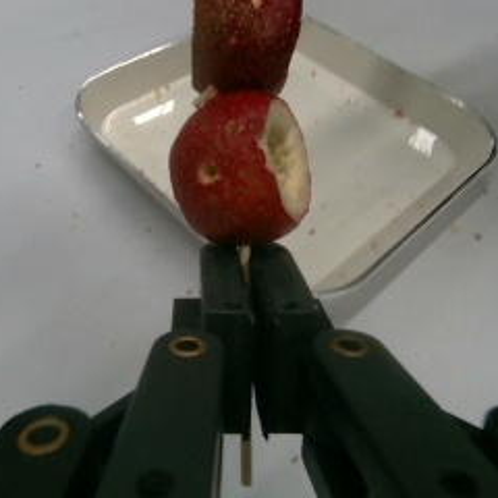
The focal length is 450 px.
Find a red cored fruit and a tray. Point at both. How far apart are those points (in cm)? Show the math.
Red cored fruit: pixel (237, 156), depth: about 7.6 cm
Tray: pixel (399, 142), depth: about 22.0 cm
Offset across the image: about 10.0 cm
Depth offset = 22.0 - 7.6 = 14.4 cm
Distance = sqrt(offset across the image^2 + depth offset^2) = sqrt(10.0^2 + 14.4^2) = 17.5 cm
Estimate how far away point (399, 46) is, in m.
0.278
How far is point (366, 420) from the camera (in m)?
0.054
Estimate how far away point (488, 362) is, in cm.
15.7
